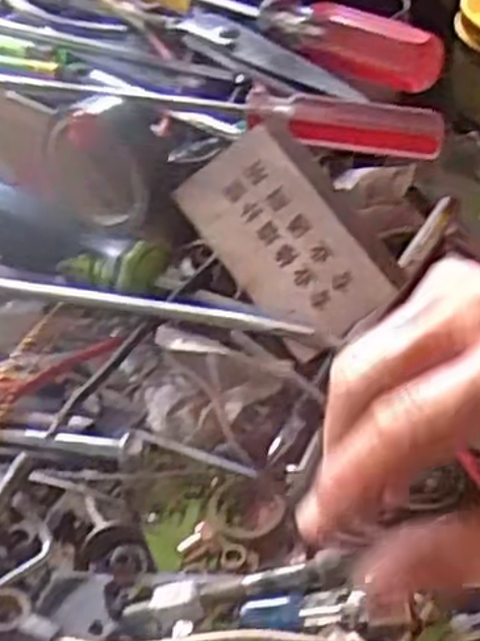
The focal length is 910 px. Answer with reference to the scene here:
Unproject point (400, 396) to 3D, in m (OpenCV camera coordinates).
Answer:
(0.043, 0.021, 0.241)

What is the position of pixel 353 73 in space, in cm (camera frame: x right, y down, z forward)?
(5.3, -11.5, 43.3)

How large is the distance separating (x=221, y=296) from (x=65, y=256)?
0.071 meters

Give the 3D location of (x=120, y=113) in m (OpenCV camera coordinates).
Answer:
(-0.049, -0.084, 0.388)

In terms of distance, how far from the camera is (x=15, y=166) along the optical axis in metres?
0.466

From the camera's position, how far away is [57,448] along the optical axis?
13.47 inches

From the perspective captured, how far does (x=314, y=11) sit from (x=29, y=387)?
0.221 m

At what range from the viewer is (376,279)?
35.5 centimetres

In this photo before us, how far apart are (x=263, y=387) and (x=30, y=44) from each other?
0.749ft

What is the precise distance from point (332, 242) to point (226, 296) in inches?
1.84

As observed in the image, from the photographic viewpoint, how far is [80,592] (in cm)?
29.9

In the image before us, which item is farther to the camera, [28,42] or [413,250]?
[28,42]

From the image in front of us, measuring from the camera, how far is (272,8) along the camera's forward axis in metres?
0.453

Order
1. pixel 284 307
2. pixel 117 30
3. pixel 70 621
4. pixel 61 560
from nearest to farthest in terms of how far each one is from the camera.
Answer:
1. pixel 70 621
2. pixel 61 560
3. pixel 284 307
4. pixel 117 30

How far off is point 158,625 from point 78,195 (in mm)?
208

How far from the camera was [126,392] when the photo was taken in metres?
0.359

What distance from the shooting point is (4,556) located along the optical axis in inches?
12.62

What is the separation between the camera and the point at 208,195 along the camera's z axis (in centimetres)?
37.6

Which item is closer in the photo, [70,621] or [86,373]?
[70,621]

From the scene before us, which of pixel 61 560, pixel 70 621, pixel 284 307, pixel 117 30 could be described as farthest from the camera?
pixel 117 30

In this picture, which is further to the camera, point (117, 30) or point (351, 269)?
point (117, 30)

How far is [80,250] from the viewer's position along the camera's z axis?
1.265 feet

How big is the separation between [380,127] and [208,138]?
0.082m
